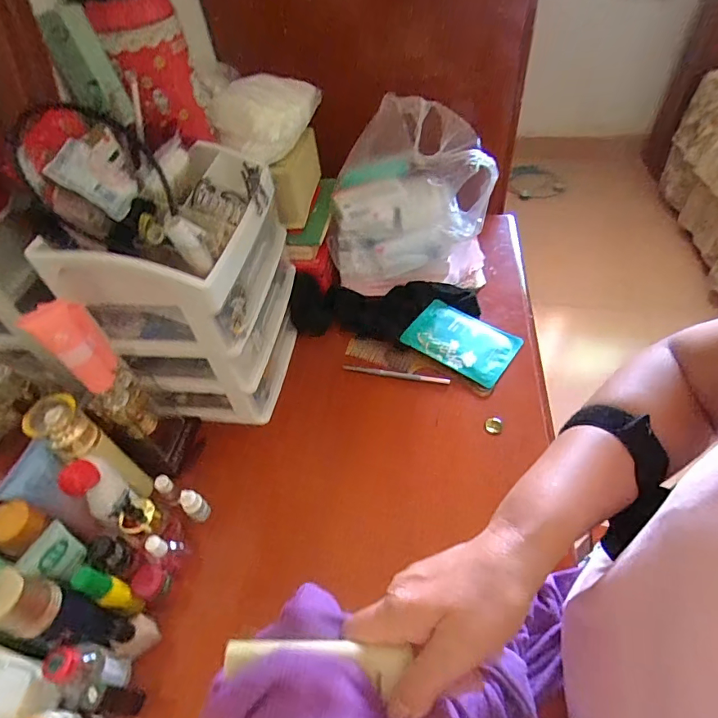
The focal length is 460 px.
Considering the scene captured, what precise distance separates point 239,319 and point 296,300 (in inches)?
7.83

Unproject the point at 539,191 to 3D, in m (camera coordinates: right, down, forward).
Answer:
(0.857, -0.797, 2.129)

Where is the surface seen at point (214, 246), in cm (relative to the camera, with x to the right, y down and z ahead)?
(-14.2, -11.1, 45.3)

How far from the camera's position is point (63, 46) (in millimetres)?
462

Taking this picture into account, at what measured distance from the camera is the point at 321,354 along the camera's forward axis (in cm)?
65.4

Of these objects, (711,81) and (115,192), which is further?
(711,81)

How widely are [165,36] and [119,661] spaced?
0.618m

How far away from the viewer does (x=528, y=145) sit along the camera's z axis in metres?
2.358

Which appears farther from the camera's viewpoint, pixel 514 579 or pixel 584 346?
pixel 584 346

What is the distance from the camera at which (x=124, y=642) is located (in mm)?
417

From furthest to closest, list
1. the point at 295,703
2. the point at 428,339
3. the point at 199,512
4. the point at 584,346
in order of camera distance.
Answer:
the point at 584,346, the point at 428,339, the point at 199,512, the point at 295,703

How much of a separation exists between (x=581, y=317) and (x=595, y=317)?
2.23 inches

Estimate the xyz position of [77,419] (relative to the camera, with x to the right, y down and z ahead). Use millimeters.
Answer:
(-267, 57, 441)

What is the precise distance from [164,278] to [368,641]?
332 mm

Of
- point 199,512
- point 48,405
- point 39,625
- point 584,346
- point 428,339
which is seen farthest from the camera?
point 584,346

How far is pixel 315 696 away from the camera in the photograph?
0.242m

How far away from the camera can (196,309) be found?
17.60 inches

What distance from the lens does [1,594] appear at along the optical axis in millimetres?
340

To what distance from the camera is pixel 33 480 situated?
1.424 feet

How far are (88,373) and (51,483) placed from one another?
114mm

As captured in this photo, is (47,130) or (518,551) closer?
(518,551)

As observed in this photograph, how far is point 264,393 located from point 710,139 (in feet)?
6.535

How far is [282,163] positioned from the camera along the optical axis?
1.974ft
